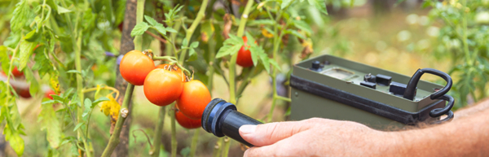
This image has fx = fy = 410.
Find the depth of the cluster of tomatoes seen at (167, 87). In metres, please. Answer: 0.536 metres
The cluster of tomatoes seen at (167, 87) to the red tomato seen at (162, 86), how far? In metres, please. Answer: 0.008 metres
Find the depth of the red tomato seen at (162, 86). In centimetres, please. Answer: 53.1 centimetres
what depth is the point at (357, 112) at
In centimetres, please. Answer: 61.2 centimetres
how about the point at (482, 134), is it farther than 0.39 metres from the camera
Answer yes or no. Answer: Yes
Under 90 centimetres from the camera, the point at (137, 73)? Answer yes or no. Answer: Yes
